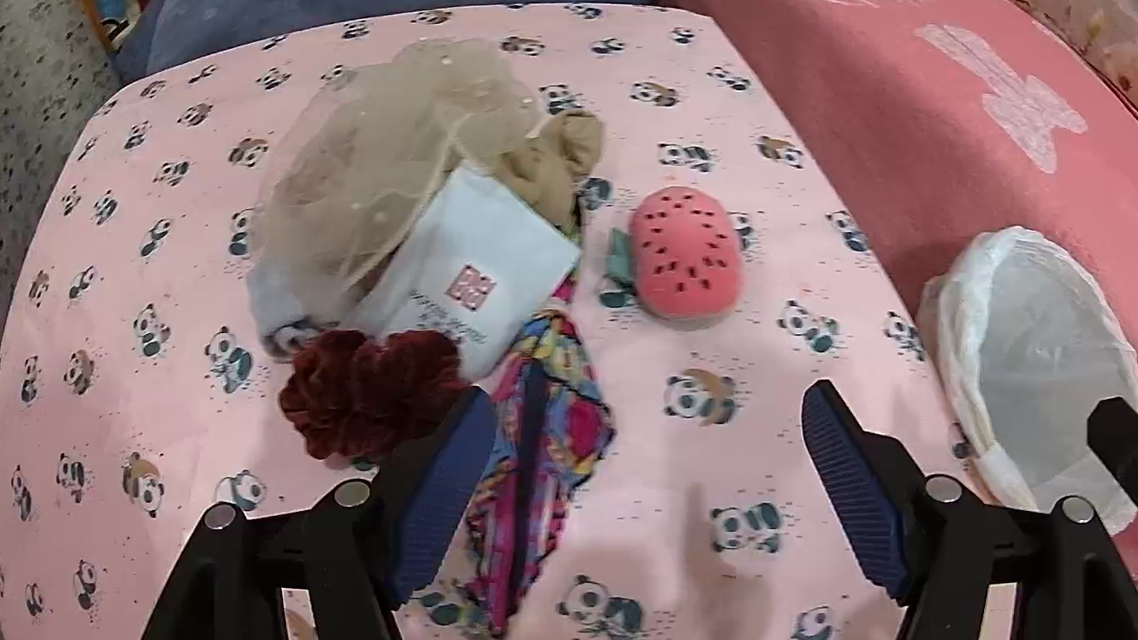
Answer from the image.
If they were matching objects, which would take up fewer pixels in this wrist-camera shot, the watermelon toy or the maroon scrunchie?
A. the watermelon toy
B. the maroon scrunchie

A.

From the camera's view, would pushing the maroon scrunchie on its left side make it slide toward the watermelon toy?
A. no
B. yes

B.

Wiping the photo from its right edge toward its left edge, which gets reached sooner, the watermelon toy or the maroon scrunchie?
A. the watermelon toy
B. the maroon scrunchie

A.

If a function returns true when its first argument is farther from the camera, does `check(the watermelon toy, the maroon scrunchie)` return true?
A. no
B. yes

B.

